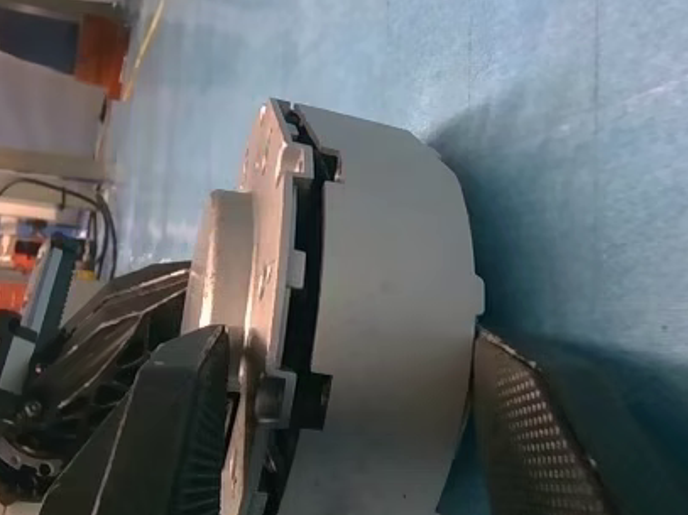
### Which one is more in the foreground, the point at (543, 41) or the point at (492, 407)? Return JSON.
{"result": "point at (492, 407)"}

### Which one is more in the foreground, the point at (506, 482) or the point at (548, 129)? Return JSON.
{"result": "point at (506, 482)"}

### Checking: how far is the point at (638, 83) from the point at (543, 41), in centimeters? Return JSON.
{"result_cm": 2.4}

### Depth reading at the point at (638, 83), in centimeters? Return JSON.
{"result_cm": 9.8}

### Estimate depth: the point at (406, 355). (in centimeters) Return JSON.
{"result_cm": 9.4}

